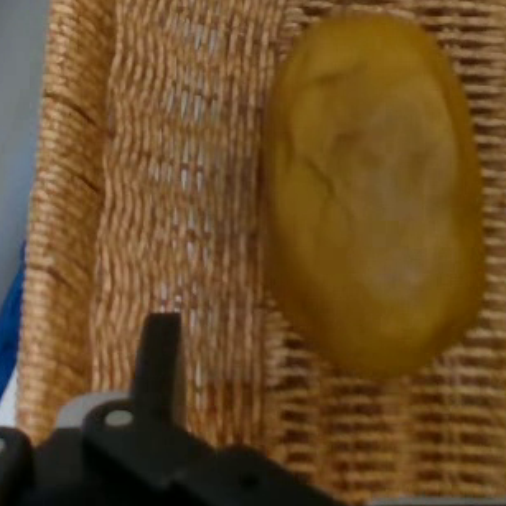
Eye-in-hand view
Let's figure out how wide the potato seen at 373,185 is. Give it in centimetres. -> 5.3 cm
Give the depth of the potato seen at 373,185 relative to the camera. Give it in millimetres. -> 236 mm
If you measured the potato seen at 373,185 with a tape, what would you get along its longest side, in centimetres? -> 9.1 cm
